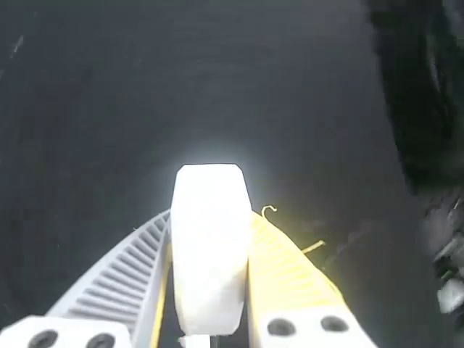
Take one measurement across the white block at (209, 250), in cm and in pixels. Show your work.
Physical span: about 2.4 cm
Edge pixels: (172, 250), (247, 250)
Apparent span = 247 - 172 = 75 px
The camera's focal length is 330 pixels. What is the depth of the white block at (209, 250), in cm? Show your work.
Distance = focal length * physical span / apparent span = 330 * 2.4 / 75 = 10.6 cm
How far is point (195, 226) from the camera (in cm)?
10.1
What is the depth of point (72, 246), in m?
0.231
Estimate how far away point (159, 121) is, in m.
0.251
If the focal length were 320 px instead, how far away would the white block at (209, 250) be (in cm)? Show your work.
Distance = focal length * physical span / apparent span = 320 * 2.4 / 75 = 10.2 cm
